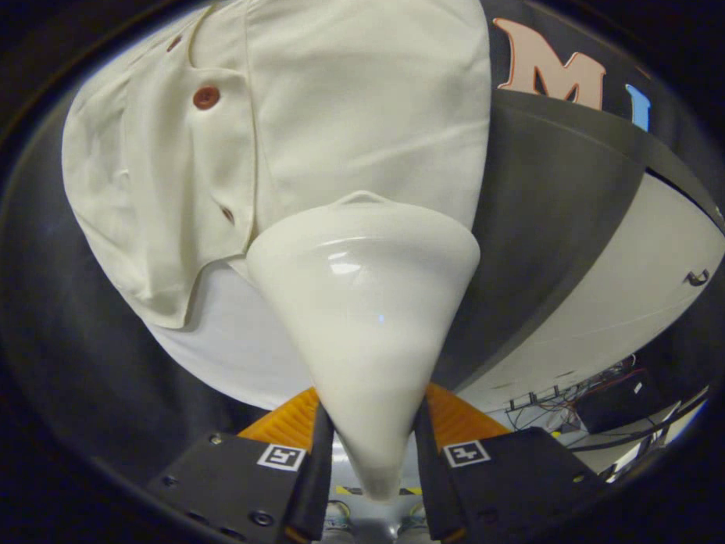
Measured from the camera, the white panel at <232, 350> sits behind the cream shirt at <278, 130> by 121 mm.
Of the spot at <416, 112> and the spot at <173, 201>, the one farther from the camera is the spot at <173, 201>.
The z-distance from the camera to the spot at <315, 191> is 137 mm.
